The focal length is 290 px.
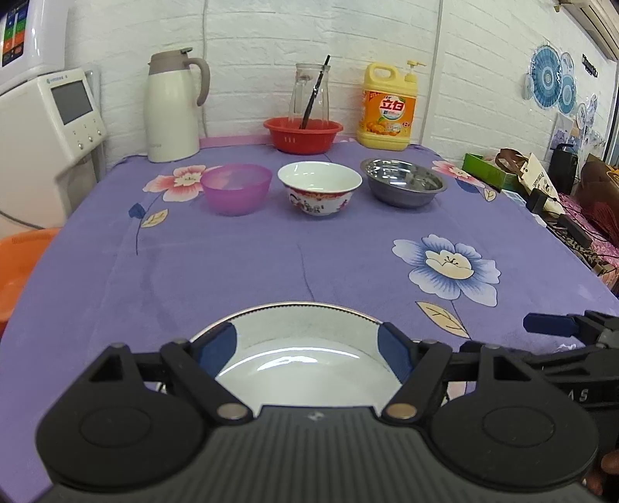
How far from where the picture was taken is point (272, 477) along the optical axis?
0.040 m

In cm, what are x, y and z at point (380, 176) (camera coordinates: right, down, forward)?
(10.3, -13.6, 46.9)

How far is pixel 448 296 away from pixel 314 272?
0.143 metres

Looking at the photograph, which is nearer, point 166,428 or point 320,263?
point 166,428

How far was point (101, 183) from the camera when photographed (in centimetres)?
45.1

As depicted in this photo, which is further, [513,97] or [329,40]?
[513,97]

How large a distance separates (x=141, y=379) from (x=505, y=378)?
0.114m

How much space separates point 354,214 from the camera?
1.319 feet

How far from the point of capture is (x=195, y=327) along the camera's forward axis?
0.728 feet

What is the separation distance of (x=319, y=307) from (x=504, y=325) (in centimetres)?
20.0

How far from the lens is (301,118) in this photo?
0.601 metres

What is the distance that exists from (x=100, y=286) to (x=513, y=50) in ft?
4.420

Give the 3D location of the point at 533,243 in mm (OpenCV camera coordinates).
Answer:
(365, -23, 392)

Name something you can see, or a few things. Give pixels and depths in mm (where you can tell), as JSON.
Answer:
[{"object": "purple floral tablecloth", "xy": [240, 271], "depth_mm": 285}, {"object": "glass jar", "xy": [310, 93]}]

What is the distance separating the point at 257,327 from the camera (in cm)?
19.0

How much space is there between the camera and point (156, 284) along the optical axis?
0.837 ft

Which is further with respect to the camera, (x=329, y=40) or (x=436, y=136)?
(x=436, y=136)

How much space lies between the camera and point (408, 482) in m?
0.038
